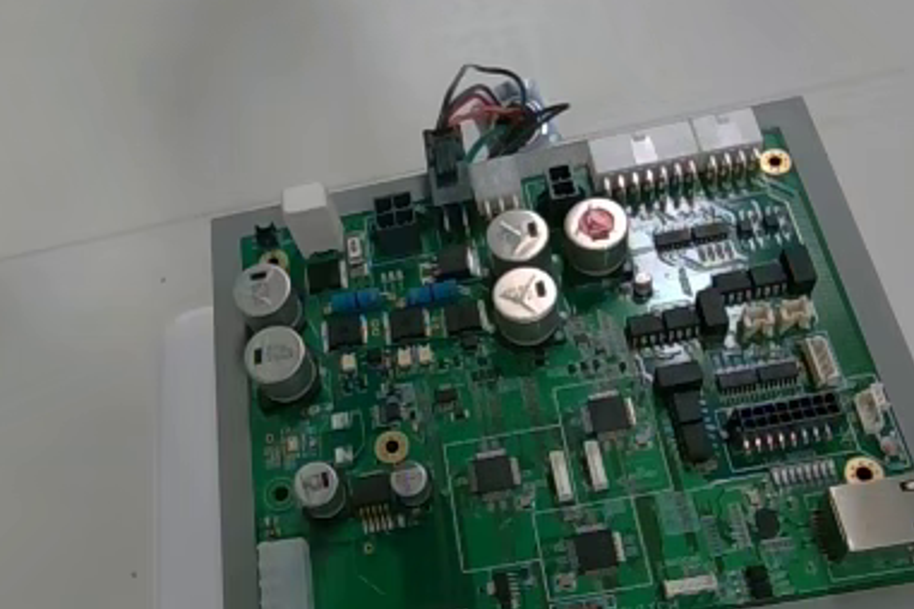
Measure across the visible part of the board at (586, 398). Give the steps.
Real size ≈ 17.2 cm
Edge pixels: (253, 455), (867, 350)
Apparent size = √((867 - 253)² + (455 - 350)²) = 623 px
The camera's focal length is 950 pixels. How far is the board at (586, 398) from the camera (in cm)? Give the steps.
Depth = focal length · real size / apparent size = 950 · 17.2 / 623 = 26.2 cm
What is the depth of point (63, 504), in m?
0.433
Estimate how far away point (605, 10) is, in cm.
51.6
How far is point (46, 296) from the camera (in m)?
0.493
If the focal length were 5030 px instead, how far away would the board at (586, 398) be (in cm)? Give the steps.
Depth = focal length · real size / apparent size = 5030 · 17.2 / 623 = 138.9 cm
